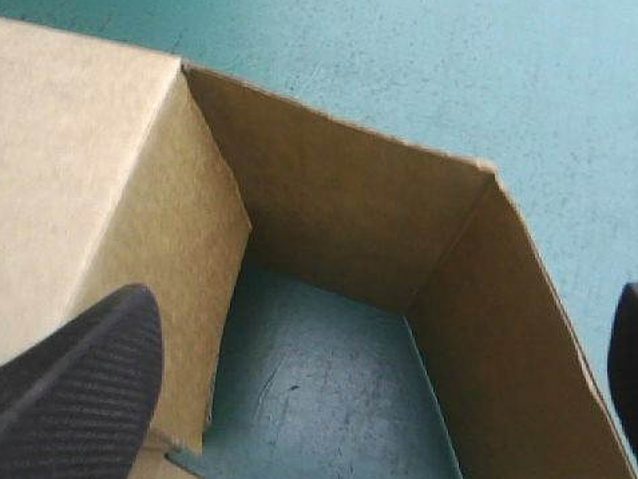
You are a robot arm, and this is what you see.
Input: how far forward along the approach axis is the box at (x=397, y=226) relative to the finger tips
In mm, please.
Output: 134
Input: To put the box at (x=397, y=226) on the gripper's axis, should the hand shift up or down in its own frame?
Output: down
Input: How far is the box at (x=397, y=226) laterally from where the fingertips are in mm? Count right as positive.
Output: 8
